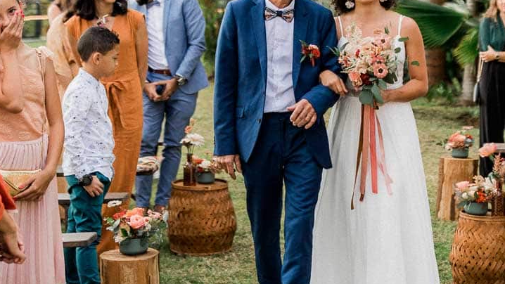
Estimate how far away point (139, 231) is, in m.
4.848
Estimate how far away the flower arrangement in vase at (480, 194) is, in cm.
593.0
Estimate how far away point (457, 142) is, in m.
8.109
